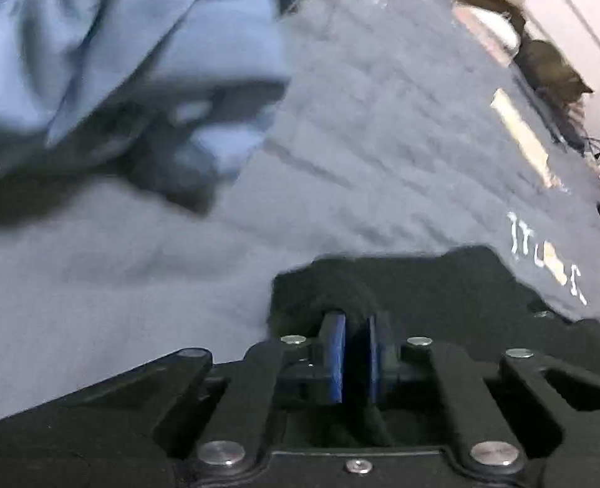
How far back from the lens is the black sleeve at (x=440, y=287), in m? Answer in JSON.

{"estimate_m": 0.27}

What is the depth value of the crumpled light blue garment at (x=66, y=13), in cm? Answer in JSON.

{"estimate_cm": 11}

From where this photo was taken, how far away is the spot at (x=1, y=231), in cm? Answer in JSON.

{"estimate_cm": 15}

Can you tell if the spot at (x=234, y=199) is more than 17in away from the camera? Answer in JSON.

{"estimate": false}

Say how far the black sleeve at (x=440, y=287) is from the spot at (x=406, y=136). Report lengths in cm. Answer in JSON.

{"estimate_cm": 19}

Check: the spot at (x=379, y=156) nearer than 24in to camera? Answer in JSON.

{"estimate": true}

